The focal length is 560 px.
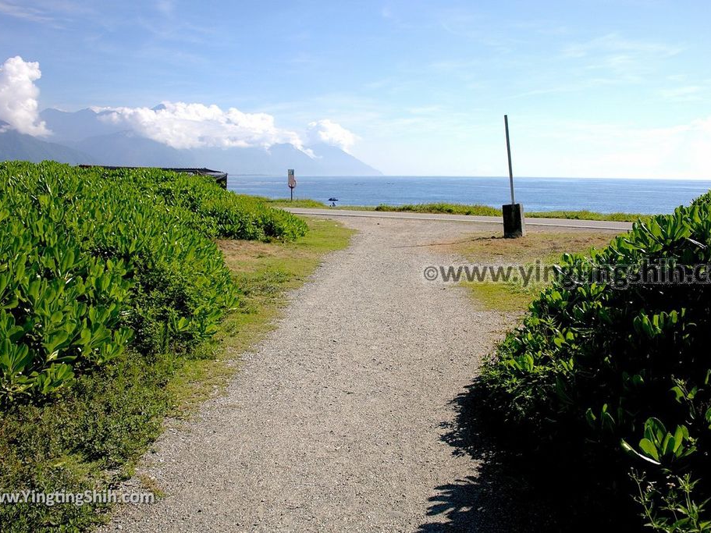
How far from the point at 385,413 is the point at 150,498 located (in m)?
2.25

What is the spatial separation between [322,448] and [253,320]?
4135mm

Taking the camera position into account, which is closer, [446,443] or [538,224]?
[446,443]

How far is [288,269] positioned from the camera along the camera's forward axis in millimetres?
12456

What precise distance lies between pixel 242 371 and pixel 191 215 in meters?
8.99

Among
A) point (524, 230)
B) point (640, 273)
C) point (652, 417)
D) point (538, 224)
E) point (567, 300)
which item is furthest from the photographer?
point (538, 224)

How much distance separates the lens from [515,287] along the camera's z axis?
10.9 metres

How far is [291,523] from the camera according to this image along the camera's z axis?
11.9 ft

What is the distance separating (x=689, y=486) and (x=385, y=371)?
390cm

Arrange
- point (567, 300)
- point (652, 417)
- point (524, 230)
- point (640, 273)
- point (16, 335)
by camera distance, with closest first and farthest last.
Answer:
point (652, 417), point (640, 273), point (16, 335), point (567, 300), point (524, 230)

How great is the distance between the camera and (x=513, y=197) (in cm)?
1932

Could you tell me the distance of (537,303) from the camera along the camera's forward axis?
585cm

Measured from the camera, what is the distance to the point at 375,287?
11001 mm

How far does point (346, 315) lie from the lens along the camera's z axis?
8.85m

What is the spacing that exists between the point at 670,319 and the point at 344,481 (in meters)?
2.44

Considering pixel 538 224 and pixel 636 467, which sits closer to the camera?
pixel 636 467

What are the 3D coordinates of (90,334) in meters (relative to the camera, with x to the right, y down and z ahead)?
(-2.43, 0.62, 5.16)

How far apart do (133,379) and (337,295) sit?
497cm

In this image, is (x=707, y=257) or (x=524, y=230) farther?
(x=524, y=230)

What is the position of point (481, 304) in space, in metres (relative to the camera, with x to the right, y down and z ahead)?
(2.16, 0.66, 9.69)

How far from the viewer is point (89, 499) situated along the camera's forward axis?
12.4 feet

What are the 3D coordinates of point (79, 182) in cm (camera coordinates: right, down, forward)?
(-521, -159, 1062)

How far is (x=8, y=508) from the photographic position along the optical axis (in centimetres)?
360
